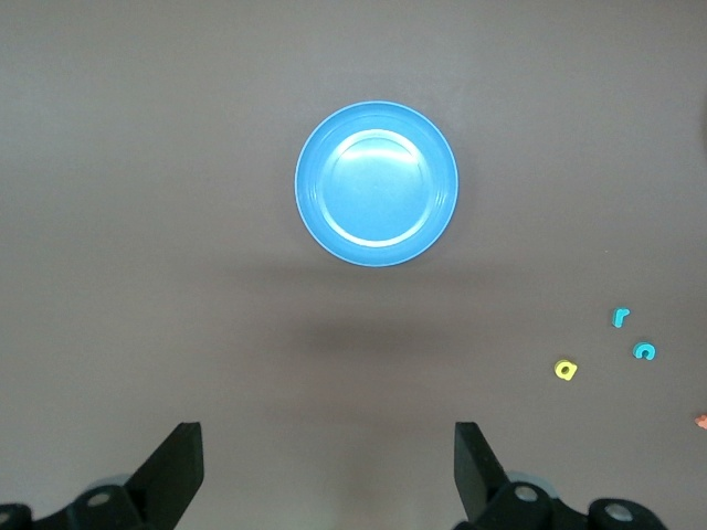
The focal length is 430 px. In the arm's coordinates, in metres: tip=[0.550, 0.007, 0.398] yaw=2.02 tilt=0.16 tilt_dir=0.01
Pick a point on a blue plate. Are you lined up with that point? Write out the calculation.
Blue plate: pixel (377, 181)
Going straight down, the gripper lands at: (370, 245)
Error right in the image ≈ 0.010 m
Error up in the image ≈ 0.080 m
Image right, in the arm's axes = (cos(yaw), sin(yaw)) = (cos(2.02), sin(2.02)) = (-0.434, 0.901)
Image up, in the arm's axes = (-sin(yaw), cos(yaw)) = (-0.901, -0.434)
Move = error right × image right + error up × image up = 0.010 × (-0.434, 0.901) + 0.080 × (-0.901, -0.434) = (-0.076, -0.026) m
Target = tip + move = (0.550, 0.007) + (-0.076, -0.026) = (0.474, -0.019) m
Distance to move = √((-0.076)² + (-0.026)²) = 0.080 m
Lined up (within 0.02 m)? 0.080 ≥ 0.02, so no
